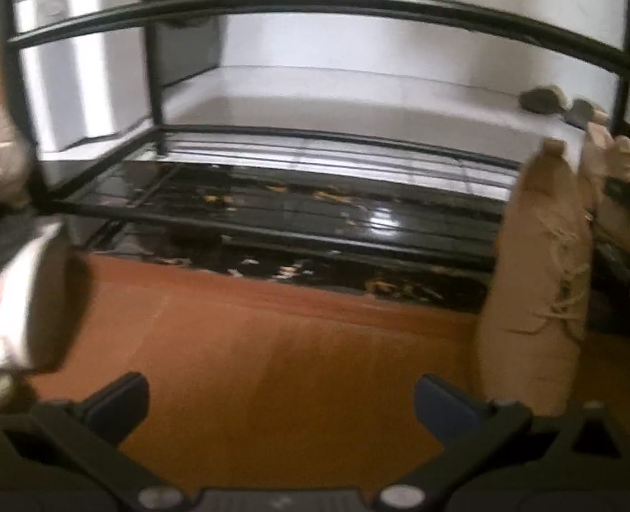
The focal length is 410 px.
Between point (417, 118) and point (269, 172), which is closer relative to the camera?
point (269, 172)

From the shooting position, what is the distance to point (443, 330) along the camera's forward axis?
0.337m

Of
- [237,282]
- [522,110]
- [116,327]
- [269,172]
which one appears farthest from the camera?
[522,110]

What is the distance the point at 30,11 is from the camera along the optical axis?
543mm

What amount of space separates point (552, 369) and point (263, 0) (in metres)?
0.327

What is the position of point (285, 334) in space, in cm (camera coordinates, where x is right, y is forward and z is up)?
(-2.4, 33.1, -6.4)

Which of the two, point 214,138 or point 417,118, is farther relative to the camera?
point 417,118

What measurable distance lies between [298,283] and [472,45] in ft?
4.795

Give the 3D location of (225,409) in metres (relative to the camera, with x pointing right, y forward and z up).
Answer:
(-0.061, 0.265, -0.106)

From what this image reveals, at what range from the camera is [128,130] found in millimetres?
807

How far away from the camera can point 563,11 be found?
1.200 metres

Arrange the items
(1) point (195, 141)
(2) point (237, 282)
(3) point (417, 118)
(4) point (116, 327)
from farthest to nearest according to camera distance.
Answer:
(3) point (417, 118), (1) point (195, 141), (2) point (237, 282), (4) point (116, 327)

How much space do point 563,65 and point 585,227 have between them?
60.21 inches

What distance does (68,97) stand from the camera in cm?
67.9

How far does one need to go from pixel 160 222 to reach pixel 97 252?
10.2 centimetres

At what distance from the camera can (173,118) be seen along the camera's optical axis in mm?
904

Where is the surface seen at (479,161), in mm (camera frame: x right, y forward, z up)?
(251, 579, 145)

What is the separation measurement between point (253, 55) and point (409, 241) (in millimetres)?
1428

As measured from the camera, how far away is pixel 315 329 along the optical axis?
33.6 cm

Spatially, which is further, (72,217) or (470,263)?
(72,217)

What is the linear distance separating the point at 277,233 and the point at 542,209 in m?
0.224

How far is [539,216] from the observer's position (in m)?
0.274

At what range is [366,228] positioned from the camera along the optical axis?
479 millimetres
